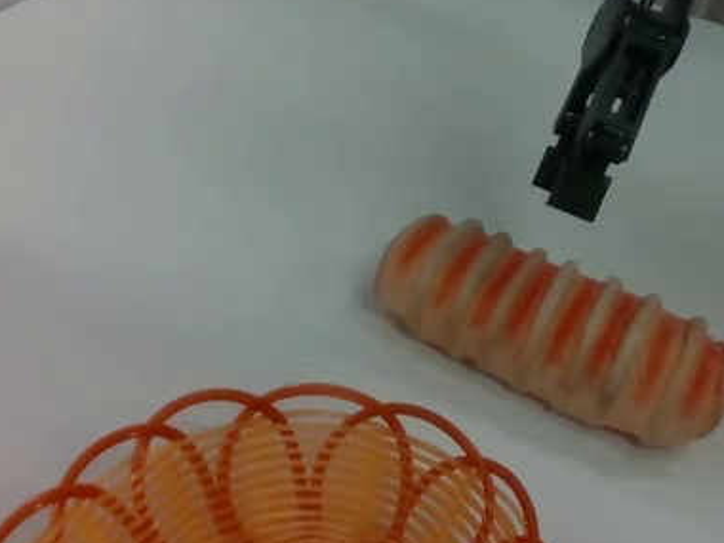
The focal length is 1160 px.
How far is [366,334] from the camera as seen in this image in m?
0.443

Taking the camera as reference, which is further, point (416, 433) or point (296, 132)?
point (296, 132)

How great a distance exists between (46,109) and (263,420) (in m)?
0.252

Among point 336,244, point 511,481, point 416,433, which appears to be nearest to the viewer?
point 511,481

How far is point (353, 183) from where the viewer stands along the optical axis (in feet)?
1.731

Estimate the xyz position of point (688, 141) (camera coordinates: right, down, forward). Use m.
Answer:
(0.177, -0.071, 0.624)

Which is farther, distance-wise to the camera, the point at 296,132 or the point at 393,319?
the point at 296,132

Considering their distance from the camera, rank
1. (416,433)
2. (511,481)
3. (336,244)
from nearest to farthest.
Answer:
(511,481), (416,433), (336,244)

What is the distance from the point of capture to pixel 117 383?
15.73 inches

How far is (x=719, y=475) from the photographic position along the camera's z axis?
417 millimetres

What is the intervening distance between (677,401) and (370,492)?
122 mm

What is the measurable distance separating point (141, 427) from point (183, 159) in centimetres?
22.5

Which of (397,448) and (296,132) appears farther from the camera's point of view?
(296,132)

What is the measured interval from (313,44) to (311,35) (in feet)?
0.036

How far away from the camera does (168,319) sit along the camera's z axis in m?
0.430

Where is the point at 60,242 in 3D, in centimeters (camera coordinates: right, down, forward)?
(-11.6, -1.1, 45.5)

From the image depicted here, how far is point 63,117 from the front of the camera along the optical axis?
528 mm

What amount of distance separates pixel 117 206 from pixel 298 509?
192 mm

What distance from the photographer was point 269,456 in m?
0.337

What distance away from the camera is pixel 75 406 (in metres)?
0.388

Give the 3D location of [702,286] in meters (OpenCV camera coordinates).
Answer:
(0.151, 0.007, 0.512)

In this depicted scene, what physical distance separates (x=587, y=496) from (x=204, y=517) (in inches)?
5.48

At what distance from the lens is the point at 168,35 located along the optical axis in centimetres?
61.1
